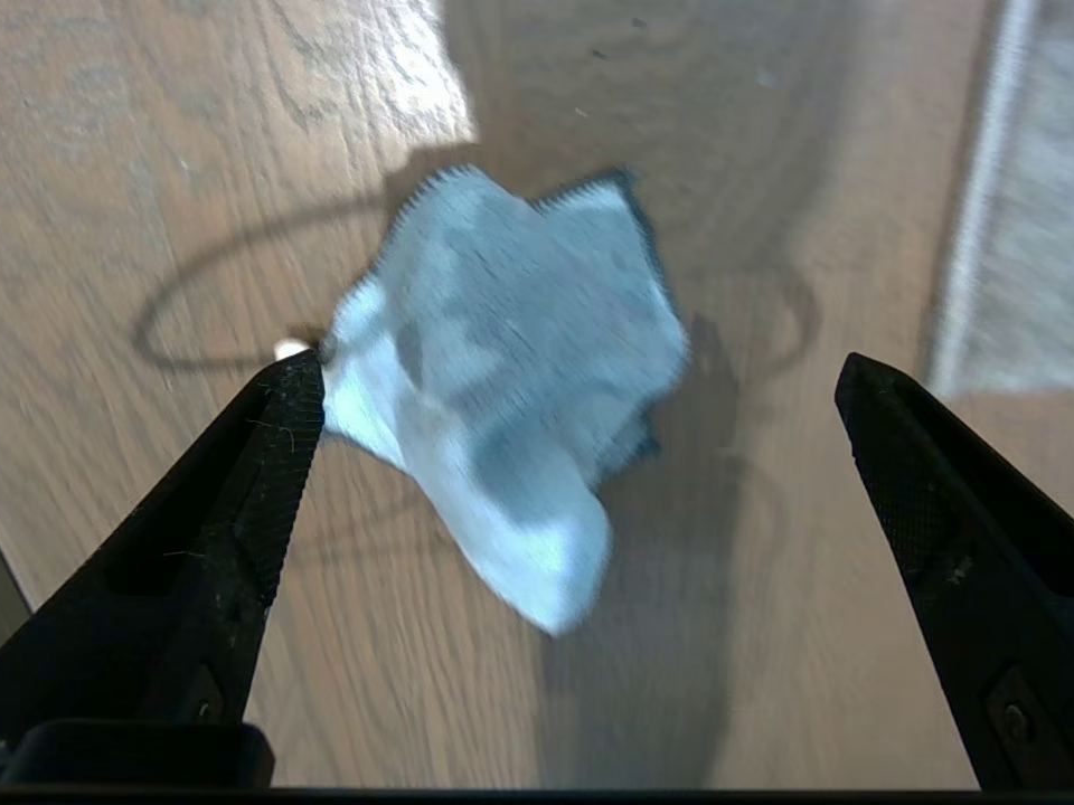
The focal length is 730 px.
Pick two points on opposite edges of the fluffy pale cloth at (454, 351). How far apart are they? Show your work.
Real size: about 12.6 cm
Endpoints: (339, 307), (648, 426)
Apparent size = sqrt((648 - 339)^2 + (426 - 307)^2) = 331 px
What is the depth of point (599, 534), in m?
0.26
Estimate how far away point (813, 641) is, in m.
0.36
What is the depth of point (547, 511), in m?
0.24
